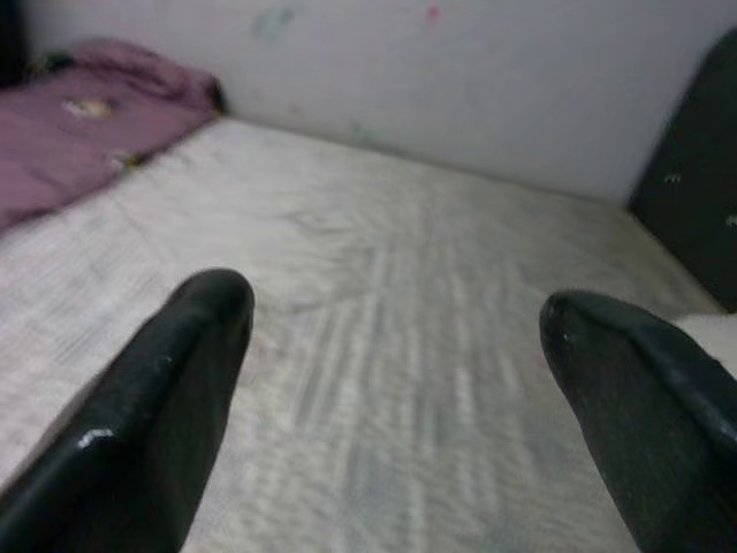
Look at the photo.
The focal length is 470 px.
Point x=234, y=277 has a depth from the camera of 3.9 inches.
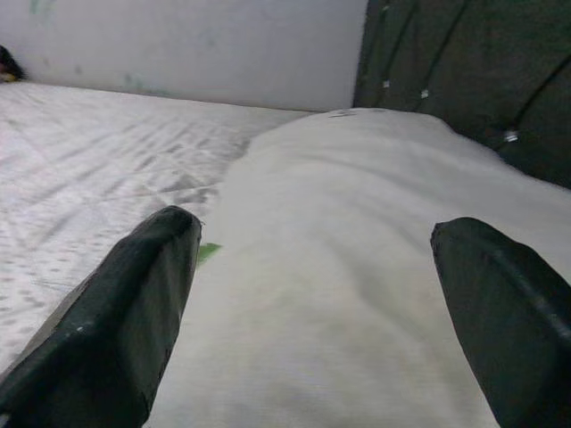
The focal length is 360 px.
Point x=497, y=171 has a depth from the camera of 10.5 inches.
